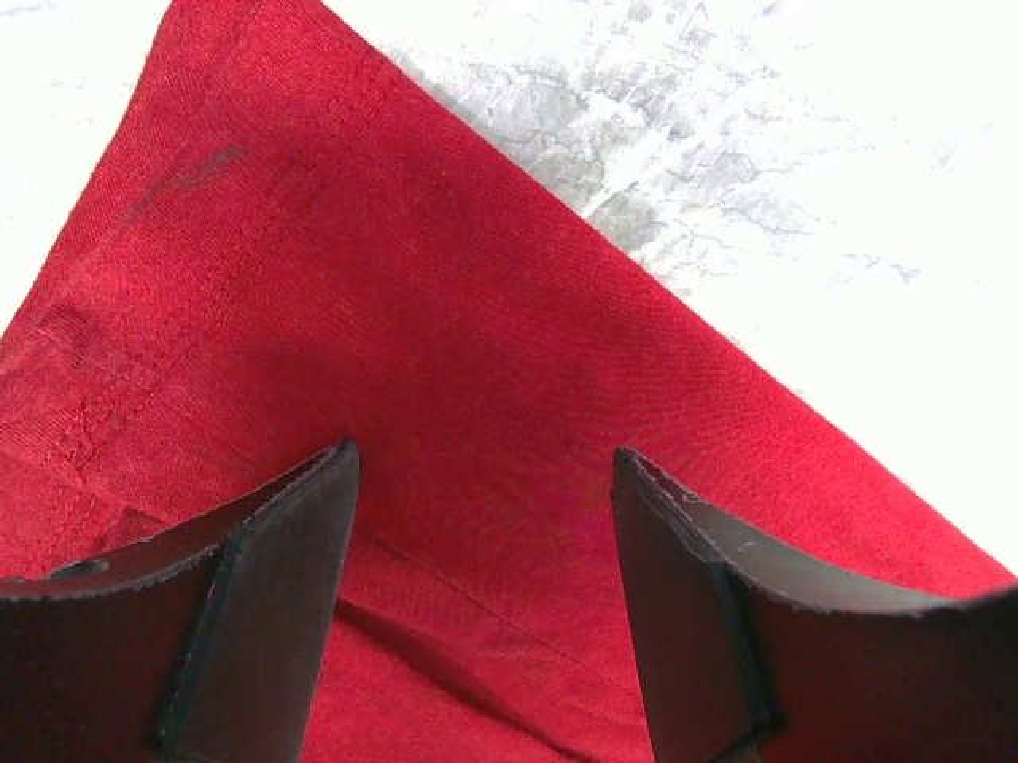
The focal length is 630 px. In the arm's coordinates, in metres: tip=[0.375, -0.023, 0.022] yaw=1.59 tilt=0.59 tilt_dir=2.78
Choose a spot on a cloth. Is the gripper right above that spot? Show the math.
Cloth: at (398, 318)
Going straight down, the gripper lands at: (474, 442)
Offset right in the picture ≈ -0.017 m
Offset up in the picture ≈ 0.033 m
Picture right, in the arm's axes = (cos(yaw), sin(yaw)) = (cos(1.59), sin(1.59)) = (-0.019, 1.000)
Picture up, in the arm's axes = (-sin(yaw), cos(yaw)) = (-1.000, -0.019)
Move = offset right × picture right + offset up × picture up = -0.017 × (-0.019, 1.000) + 0.033 × (-1.000, -0.019) = (-0.033, -0.018) m
Target = tip + move = (0.375, -0.023) + (-0.033, -0.018) = (0.342, -0.041) m
Distance to move = √((-0.033)² + (-0.018)²) = 0.038 m
Lined up (within 0.02 m)? 0.038 ≥ 0.02, so no
